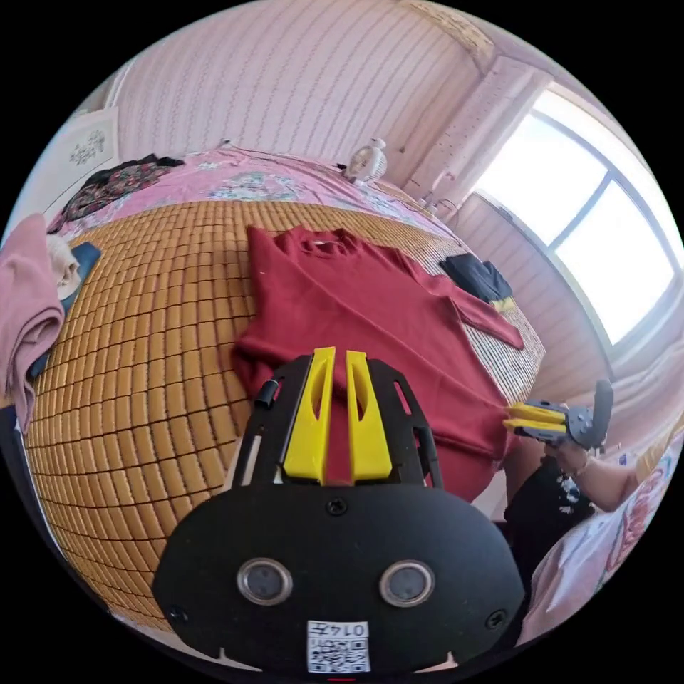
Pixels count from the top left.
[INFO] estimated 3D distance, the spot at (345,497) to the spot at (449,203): 89 in
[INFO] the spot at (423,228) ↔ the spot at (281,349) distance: 43 in
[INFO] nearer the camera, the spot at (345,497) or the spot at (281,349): the spot at (345,497)
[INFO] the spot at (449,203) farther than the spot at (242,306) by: 47 in
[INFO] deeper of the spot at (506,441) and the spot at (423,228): the spot at (423,228)
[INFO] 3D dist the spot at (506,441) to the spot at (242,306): 22 in
